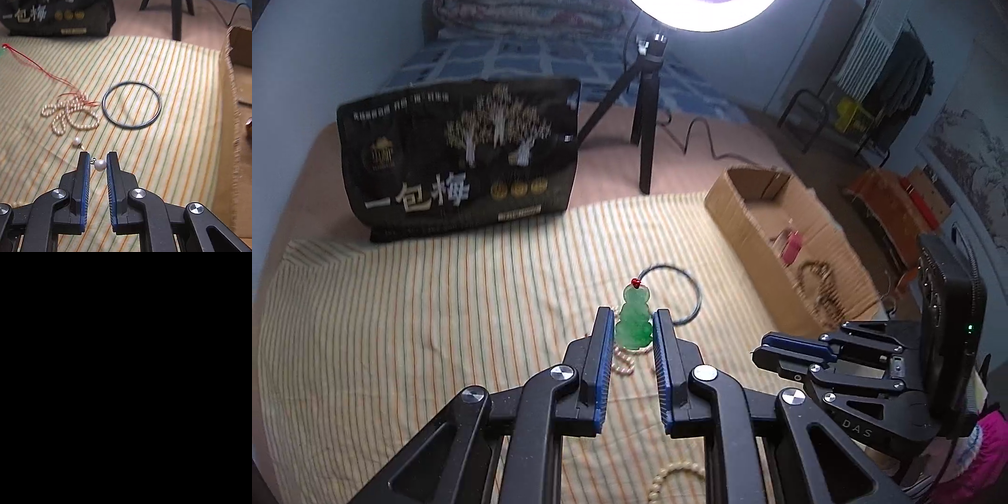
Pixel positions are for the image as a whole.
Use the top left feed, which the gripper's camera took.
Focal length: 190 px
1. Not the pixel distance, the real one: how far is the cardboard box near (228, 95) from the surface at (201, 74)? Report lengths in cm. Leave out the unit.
8.2
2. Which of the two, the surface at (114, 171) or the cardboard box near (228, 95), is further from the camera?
cardboard box near (228, 95)
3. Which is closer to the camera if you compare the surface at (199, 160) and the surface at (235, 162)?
surface at (235, 162)
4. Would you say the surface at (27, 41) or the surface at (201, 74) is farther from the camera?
surface at (27, 41)
